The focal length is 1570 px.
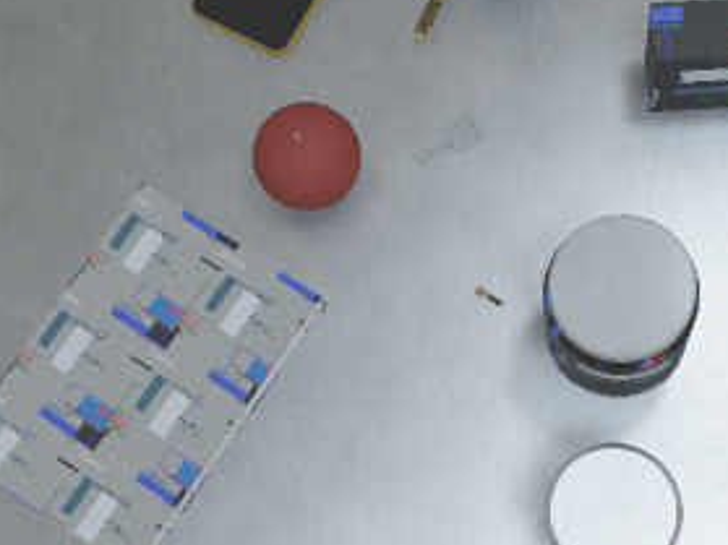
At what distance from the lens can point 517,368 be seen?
37.44 inches

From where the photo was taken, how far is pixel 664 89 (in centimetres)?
94.1

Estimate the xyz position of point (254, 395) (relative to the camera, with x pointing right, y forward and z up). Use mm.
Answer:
(-65, 948, -73)

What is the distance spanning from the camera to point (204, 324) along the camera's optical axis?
37.89 inches

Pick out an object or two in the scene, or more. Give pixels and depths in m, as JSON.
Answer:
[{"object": "book", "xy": [139, 379], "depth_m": 0.959}, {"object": "can", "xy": [611, 517], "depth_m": 0.814}]

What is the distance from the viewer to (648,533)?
80.9cm

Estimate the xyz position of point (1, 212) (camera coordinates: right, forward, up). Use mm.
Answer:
(-228, 1019, 38)

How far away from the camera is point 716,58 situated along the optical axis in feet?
2.932

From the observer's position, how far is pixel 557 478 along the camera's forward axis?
824 millimetres

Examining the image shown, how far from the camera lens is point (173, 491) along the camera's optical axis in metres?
0.940

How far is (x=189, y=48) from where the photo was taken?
3.381 feet
